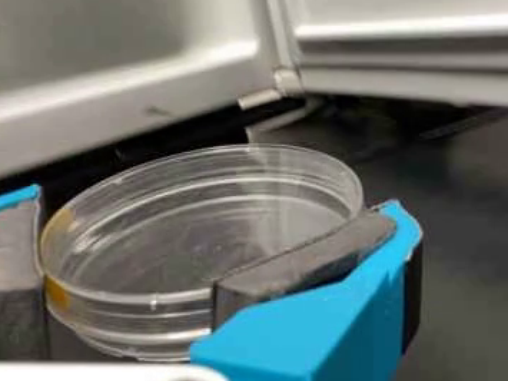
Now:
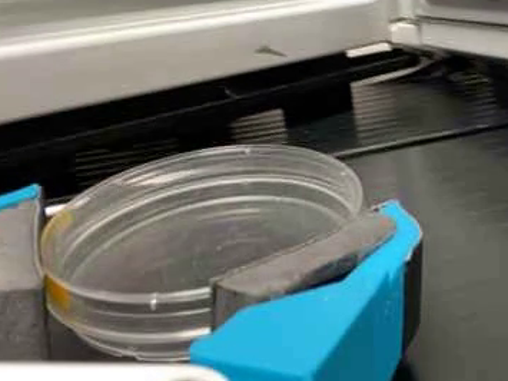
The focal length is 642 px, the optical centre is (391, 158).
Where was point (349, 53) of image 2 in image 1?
[242, 104]
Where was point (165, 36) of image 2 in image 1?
[53, 111]
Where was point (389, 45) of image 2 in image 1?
[277, 92]
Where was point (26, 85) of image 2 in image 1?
out of view
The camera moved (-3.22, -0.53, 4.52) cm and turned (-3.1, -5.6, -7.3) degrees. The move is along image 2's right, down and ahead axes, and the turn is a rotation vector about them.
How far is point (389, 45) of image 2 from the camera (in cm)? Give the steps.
Same point in image 1: (277, 92)
Lens distortion: small
Without the rotation = (277, 92) rotated by (3.1, 5.6, 7.3) degrees = (351, 48)
Parallax in x = 351 − 389 = -38 px
Pixels from centre = 351 − 391 = -40 px
Depth = (focal length × move right − pixels from centre × move ahead) ÷ parallax = (642 × (-3.22) − (-40) × 4.52) ÷ (-38) = (-2067.24 − (-180.8)) ÷ (-38) = -1886.44 ÷ (-38) = 49.6 cm
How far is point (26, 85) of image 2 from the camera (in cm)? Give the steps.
Same point in image 1: out of view, so can't triangulate
Depth ≈ 31.4 cm
